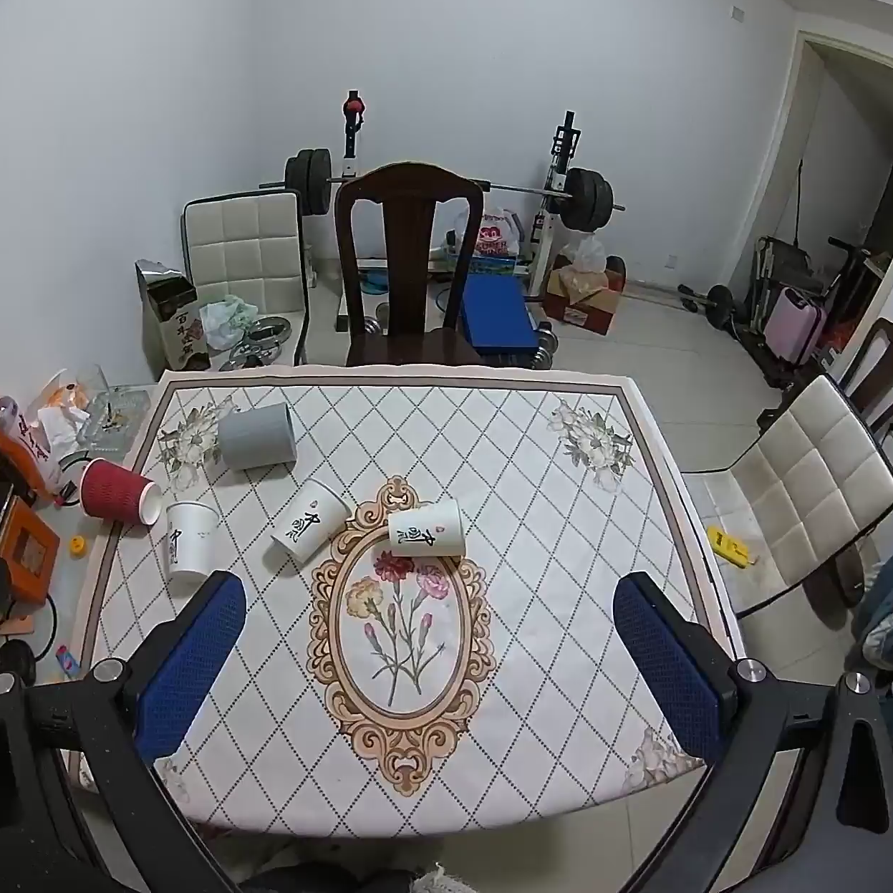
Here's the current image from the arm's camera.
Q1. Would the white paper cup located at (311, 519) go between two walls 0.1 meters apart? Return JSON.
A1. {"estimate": true}

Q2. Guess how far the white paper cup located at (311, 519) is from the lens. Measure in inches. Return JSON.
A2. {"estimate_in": 20.2}

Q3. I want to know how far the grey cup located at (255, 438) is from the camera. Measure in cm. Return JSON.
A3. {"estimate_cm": 57.0}

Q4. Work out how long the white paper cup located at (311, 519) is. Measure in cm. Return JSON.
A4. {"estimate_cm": 9.0}

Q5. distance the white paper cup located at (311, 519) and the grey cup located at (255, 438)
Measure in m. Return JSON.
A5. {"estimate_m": 0.149}

